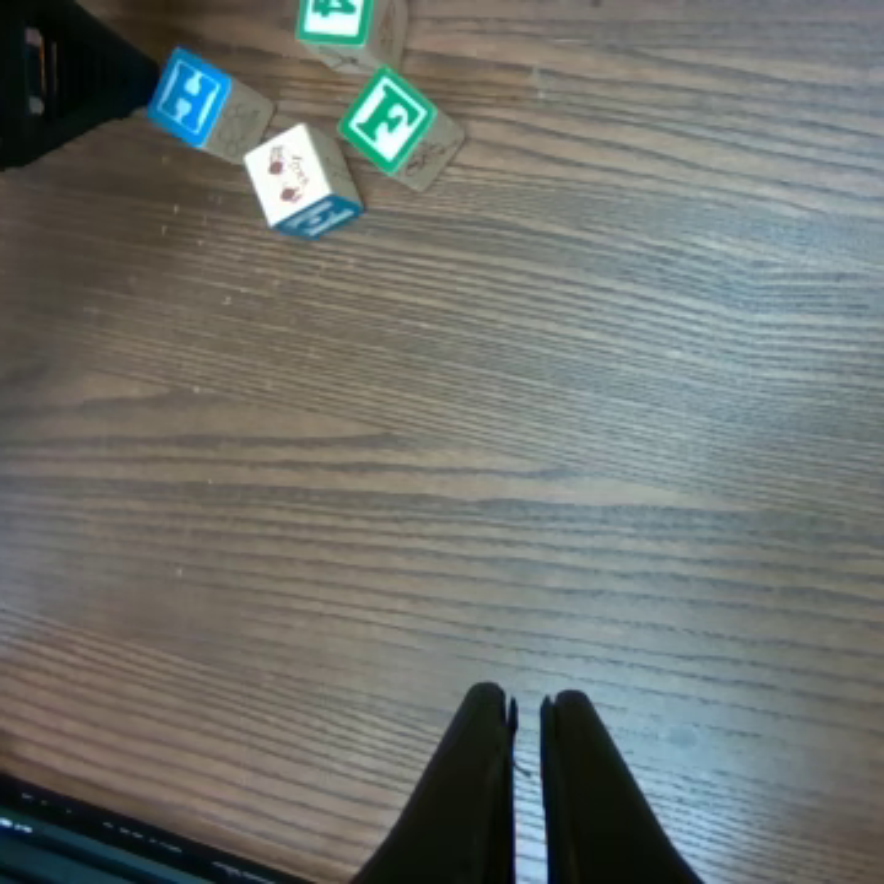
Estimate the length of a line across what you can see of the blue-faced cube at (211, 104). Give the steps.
Physical size ≈ 3.1 cm
Opposite edges: (188, 144), (228, 77)
Apparent size = √((228 − 188)² + (144 − 77)²) = 78 px
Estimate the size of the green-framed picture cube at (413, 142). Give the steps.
Physical size ≈ 4.0 cm
Opposite edges: (361, 97), (443, 168)
Apparent size = √((443 − 361)² + (168 − 97)²) = 108 px
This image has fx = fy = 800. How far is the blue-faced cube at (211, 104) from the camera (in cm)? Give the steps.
Depth = focal length × physical size / apparent size = 800 × 3.1 / 78 = 31.8 cm
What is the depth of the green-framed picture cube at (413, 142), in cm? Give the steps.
Depth = focal length × physical size / apparent size = 800 × 4.0 / 108 = 29.6 cm
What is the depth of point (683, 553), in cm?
30.5
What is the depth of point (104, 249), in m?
0.36
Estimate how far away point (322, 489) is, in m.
0.34
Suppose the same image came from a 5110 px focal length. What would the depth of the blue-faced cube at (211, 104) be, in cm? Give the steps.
Depth = focal length × physical size / apparent size = 5110 × 3.1 / 78 = 203.1 cm
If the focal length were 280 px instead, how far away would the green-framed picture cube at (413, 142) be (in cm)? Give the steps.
Depth = focal length × physical size / apparent size = 280 × 4.0 / 108 = 10.4 cm
